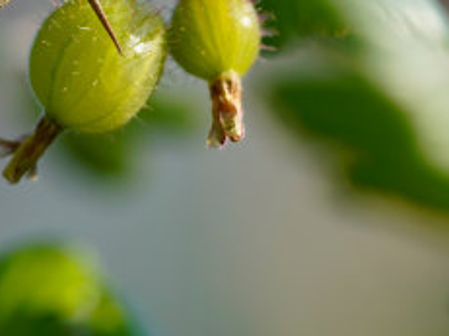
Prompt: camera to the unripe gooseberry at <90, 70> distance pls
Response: 17.2cm.

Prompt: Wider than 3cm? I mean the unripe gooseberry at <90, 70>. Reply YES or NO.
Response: NO.

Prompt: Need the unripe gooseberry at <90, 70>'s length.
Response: 2.1cm.

